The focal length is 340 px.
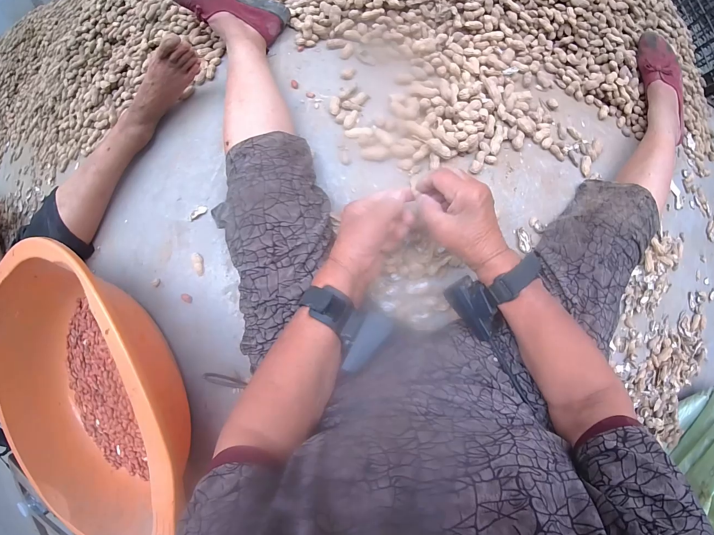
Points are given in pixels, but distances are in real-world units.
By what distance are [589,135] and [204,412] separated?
2.637ft

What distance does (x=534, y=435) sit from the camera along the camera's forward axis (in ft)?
0.757

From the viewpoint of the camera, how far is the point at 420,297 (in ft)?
1.504

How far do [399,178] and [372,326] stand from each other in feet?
0.765

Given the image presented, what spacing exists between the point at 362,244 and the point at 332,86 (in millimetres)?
316

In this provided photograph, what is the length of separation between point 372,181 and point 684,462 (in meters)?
0.743

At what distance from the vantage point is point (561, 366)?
27.9cm

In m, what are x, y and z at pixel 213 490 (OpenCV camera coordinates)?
(-0.116, 0.164, 0.199)

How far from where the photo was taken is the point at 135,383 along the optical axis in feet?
0.930

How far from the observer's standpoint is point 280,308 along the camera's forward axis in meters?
0.352

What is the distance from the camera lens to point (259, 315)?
1.179 feet

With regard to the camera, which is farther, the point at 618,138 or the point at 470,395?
the point at 618,138

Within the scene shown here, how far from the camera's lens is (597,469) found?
0.585 ft

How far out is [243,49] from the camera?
438mm

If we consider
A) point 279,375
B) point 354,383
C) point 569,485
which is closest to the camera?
point 569,485

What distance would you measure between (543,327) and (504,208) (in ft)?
0.735

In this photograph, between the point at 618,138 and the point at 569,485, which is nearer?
the point at 569,485

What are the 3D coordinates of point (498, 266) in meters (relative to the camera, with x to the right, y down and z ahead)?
(0.144, -0.003, 0.323)

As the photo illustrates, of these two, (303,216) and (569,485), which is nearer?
(569,485)

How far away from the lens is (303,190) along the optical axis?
0.393 metres

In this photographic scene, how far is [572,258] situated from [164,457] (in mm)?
519

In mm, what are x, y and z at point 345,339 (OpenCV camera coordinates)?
(-13, 72, 337)

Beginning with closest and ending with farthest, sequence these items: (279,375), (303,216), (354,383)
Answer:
1. (279,375)
2. (354,383)
3. (303,216)
